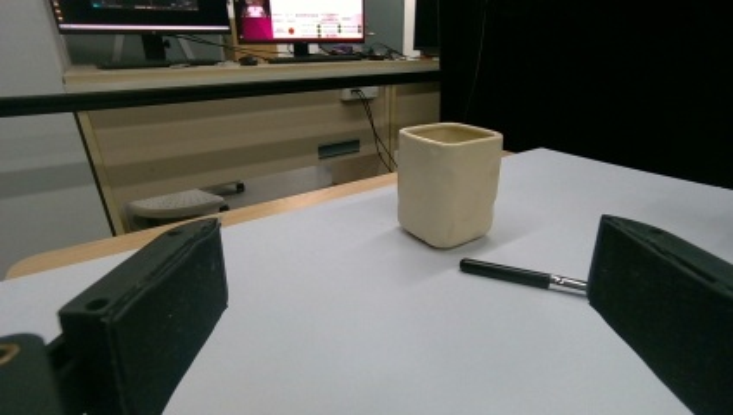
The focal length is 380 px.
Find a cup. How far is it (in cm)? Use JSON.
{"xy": [448, 151], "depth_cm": 32.3}
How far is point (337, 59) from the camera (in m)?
1.78
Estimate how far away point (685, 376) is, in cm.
6.7
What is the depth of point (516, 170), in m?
0.60
